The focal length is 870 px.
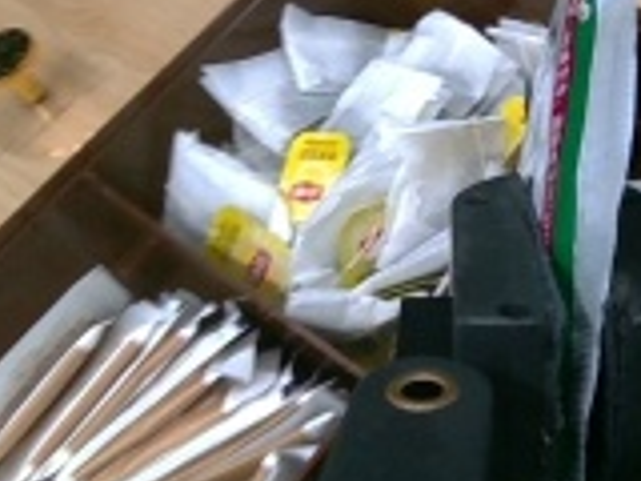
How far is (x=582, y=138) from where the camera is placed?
0.272ft

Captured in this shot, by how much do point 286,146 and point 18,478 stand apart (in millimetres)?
121

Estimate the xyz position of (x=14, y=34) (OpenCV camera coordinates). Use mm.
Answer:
(-127, -88, 389)

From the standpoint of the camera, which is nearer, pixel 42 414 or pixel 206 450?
pixel 206 450

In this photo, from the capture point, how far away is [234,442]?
22.2 centimetres

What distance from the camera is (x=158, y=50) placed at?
0.397 m

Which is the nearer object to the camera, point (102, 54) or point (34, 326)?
point (34, 326)

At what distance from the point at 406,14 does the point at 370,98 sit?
0.054 meters

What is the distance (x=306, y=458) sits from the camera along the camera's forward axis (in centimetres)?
21.5

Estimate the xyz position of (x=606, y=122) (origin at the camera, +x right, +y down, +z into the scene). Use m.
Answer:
(0.028, -0.011, 0.081)

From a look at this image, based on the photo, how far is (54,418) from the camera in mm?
269

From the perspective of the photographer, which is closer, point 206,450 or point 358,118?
point 206,450

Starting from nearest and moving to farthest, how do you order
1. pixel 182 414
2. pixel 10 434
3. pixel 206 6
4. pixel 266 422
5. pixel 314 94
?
pixel 266 422 < pixel 182 414 < pixel 10 434 < pixel 314 94 < pixel 206 6

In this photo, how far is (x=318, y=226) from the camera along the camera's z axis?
245mm

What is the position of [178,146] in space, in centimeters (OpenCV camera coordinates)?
(-4.4, -3.1, 29.1)

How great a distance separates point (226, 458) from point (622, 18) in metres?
0.167

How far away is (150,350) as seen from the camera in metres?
0.269

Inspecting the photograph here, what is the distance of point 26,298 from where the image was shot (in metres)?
0.285

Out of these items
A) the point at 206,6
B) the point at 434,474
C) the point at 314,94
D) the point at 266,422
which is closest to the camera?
the point at 434,474

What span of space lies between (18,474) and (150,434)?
4.4 cm

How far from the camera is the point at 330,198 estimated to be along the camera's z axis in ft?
0.806

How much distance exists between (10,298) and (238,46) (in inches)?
4.18

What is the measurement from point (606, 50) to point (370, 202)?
0.167 metres
